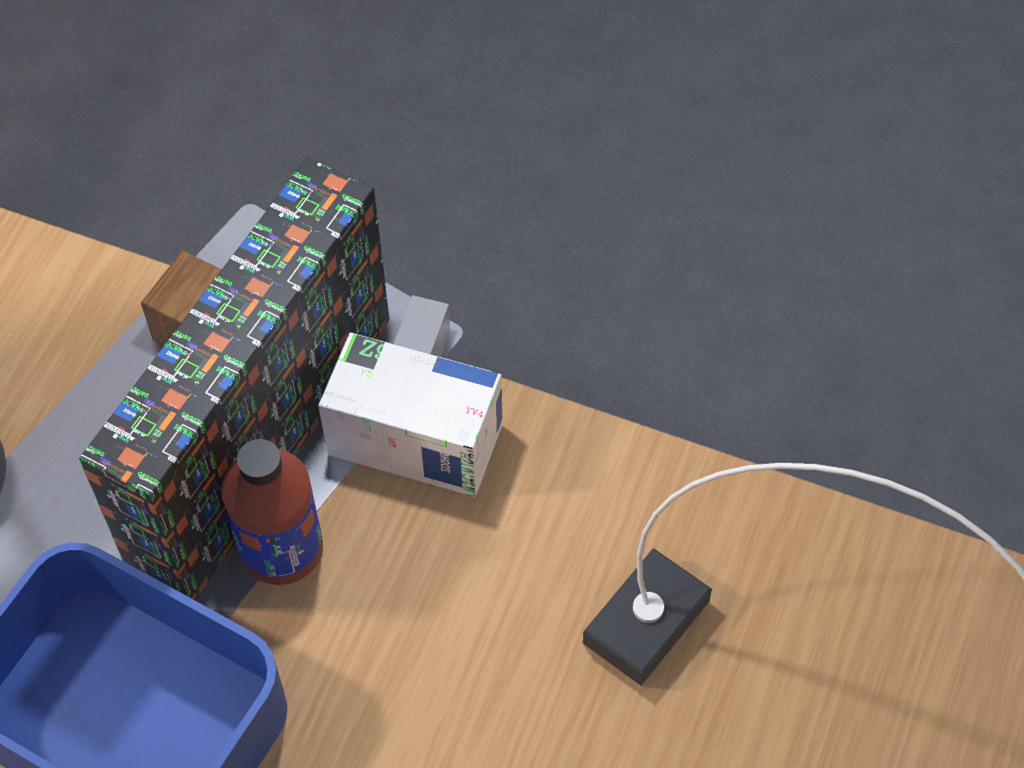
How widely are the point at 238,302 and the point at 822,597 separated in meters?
0.49

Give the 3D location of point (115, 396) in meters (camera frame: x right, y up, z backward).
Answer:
(-0.317, -0.010, -1.529)

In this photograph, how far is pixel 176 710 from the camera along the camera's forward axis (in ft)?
4.56

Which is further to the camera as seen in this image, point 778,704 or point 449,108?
point 449,108

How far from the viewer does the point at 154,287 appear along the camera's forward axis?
1512 millimetres

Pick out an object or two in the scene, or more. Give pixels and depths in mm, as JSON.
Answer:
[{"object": "bottle", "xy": [272, 513], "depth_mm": 1355}]

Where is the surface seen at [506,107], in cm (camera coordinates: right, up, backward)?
(-0.8, 39.6, -273.6)

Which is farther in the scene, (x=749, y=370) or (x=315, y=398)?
(x=749, y=370)

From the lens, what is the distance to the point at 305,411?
4.847 feet

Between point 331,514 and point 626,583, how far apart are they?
0.24 metres

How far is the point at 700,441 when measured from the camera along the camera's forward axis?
2458 millimetres

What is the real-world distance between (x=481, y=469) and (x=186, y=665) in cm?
26.6

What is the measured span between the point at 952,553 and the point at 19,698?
2.311 ft

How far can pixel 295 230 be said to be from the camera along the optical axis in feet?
4.55

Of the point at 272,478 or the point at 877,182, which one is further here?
the point at 877,182

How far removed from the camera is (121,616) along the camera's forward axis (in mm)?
1429

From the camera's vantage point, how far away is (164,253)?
261.3 cm

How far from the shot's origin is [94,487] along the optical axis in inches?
52.24
